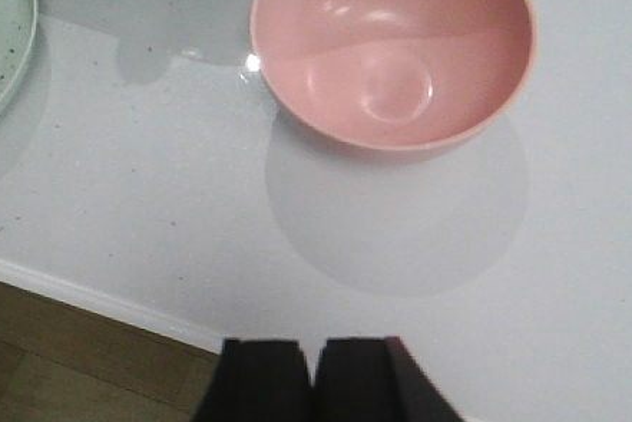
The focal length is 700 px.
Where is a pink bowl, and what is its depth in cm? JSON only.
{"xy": [391, 25], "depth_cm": 37.9}
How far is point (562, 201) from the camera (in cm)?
36.2
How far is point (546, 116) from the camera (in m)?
0.381
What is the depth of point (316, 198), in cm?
36.5
